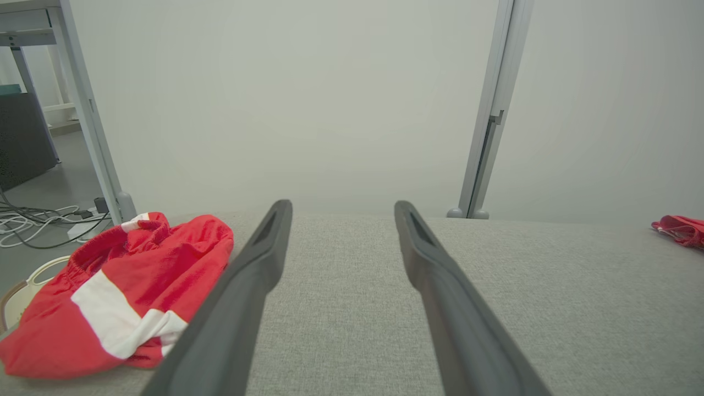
pixel of the metal frame leg	<83, 110>
the spot at pixel <115, 315> distance from viewpoint	21 cm
